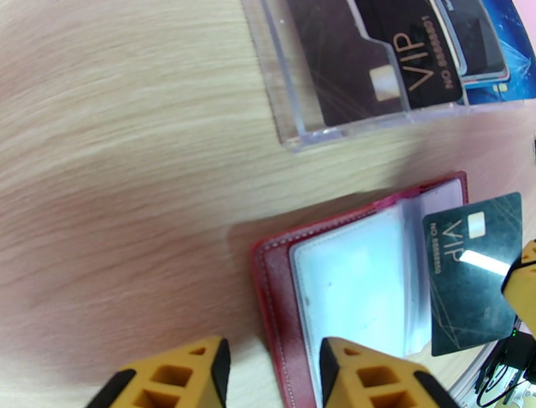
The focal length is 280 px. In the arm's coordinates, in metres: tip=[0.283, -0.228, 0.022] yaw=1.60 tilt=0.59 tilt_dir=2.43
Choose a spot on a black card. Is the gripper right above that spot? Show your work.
Black card: at (375, 60)
Going straight down, the gripper lands at: (261, 333)
Gap right in the image ≈ 0.023 m
Gap up in the image ≈ 0.095 m
Image right, in the arm's axes = (cos(yaw), sin(yaw)) = (cos(1.60), sin(1.60)) = (-0.029, 1.000)
Image up, in the arm's axes = (-sin(yaw), cos(yaw)) = (-1.000, -0.029)
Move = gap right × image right + gap up × image up = 0.023 × (-0.029, 1.000) + 0.095 × (-1.000, -0.029) = (-0.096, 0.020) m
New position = tip + move = (0.283, -0.228) + (-0.096, 0.020) = (0.187, -0.208) m
Length of the move = √((-0.096)² + 0.020²) = 0.098 m
Lined up (within 0.02 m)? 0.098 ≥ 0.02, so no
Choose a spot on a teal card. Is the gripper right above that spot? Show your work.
Teal card: at (472, 269)
Going straight down, the gripper lands at: (261, 333)
Gap right in the image ≈ 0.092 m
Gap up in the image ≈ 0.019 m
Image right, in the arm's axes = (cos(yaw), sin(yaw)) = (cos(1.60), sin(1.60)) = (-0.029, 1.000)
Image up, in the arm's axes = (-sin(yaw), cos(yaw)) = (-1.000, -0.029)
Move = gap right × image right + gap up × image up = 0.092 × (-0.029, 1.000) + 0.019 × (-1.000, -0.029) = (-0.022, 0.091) m
New position = tip + move = (0.283, -0.228) + (-0.022, 0.091) = (0.261, -0.137) m
Length of the move = √((-0.022)² + 0.091²) = 0.094 m
Lined up (within 0.02 m)? 0.094 ≥ 0.02, so no
